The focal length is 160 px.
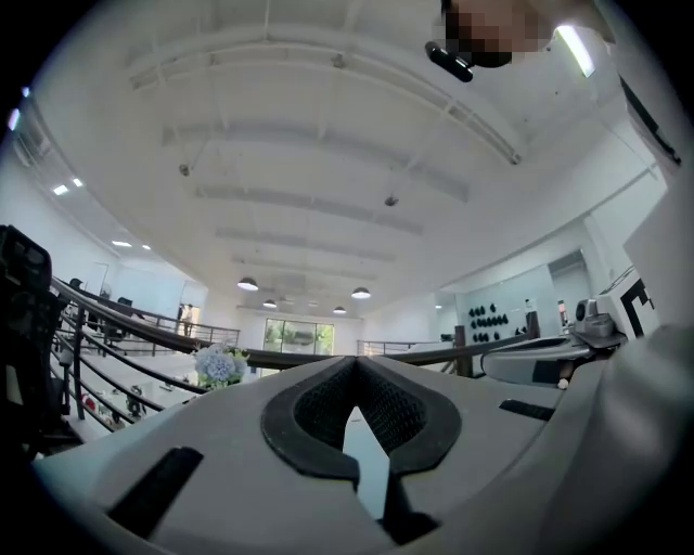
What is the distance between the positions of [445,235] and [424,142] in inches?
78.07

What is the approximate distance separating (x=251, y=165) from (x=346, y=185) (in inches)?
69.32

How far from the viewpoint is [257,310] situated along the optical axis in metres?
6.583

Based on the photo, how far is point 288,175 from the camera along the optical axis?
2543 mm

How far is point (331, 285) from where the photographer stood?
21.749 feet

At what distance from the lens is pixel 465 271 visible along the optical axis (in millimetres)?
2722

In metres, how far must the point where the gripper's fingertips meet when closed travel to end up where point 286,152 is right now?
3.052

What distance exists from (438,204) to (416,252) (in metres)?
1.417

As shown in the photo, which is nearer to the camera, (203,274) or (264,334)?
(203,274)

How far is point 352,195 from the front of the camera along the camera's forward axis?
300.4cm

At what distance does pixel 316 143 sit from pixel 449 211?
9.434 ft

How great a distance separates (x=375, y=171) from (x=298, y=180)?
139.2 cm

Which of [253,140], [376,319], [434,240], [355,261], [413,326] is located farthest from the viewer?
[376,319]

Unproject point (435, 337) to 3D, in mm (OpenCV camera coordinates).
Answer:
(2060, 1508, 3700)

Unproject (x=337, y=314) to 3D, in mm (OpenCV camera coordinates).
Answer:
(-679, 1724, 7361)

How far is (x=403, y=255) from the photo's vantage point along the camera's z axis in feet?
15.566

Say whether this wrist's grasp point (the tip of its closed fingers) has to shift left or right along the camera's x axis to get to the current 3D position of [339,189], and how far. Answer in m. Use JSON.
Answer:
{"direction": "left", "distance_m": 0.248}

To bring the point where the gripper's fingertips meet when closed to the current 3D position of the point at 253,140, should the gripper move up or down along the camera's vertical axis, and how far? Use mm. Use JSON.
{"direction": "up", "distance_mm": 2043}

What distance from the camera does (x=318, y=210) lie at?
324.6 centimetres

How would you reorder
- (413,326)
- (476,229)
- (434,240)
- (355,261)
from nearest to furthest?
(476,229), (434,240), (413,326), (355,261)

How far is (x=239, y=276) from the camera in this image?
578.1 centimetres

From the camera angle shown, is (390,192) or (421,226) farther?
(421,226)

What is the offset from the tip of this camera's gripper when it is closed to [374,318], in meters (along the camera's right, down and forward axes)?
(0.888, 1.612, 6.407)

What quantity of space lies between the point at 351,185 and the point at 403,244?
2.223 meters

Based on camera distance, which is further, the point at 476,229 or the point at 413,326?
the point at 413,326

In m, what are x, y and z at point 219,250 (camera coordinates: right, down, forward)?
(-4.321, -0.861, 4.437)

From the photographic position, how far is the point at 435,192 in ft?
8.998
